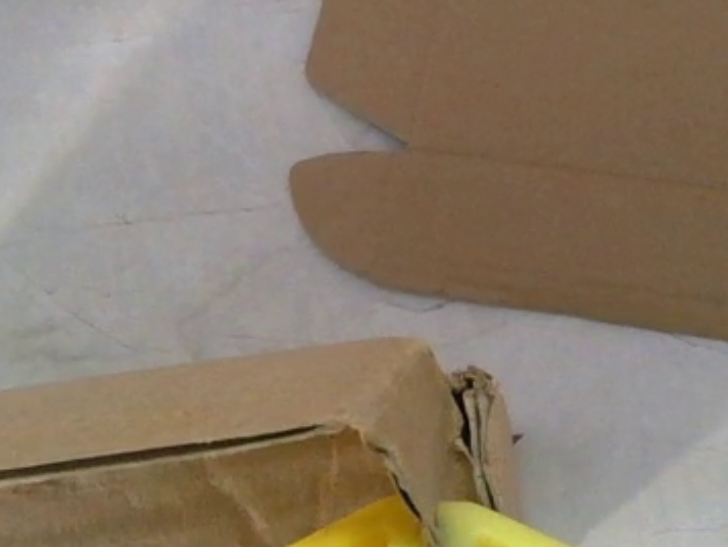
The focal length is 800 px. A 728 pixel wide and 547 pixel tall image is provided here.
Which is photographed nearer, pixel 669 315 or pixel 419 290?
pixel 669 315

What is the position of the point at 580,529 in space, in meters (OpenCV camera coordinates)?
(0.069, 0.081, 0.253)

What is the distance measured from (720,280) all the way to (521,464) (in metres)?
0.09

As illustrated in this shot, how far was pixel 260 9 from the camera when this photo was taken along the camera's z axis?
1.064ft

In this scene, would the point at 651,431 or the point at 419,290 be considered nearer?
the point at 651,431

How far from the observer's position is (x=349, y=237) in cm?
29.0

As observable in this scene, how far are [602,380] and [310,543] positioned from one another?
7.84 inches

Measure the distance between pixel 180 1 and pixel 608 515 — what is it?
0.845ft

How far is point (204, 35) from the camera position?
0.33m

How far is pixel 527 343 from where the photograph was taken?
0.27m

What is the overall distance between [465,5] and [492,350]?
0.13 meters

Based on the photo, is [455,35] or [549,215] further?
[455,35]

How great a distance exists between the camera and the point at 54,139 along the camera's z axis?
0.33 metres

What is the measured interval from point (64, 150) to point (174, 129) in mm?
47

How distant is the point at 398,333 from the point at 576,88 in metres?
0.11

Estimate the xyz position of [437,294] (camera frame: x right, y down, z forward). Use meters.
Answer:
(0.026, 0.007, 0.280)

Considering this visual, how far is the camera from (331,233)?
0.29m

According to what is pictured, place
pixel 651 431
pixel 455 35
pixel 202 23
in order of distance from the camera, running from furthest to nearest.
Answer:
1. pixel 202 23
2. pixel 455 35
3. pixel 651 431

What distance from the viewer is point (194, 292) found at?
301 millimetres

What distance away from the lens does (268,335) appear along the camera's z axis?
29.1cm

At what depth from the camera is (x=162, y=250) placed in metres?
0.31

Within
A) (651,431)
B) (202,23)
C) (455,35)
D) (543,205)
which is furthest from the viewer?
(202,23)

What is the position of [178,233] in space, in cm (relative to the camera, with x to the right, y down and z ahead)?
(-7.0, -1.5, 30.9)
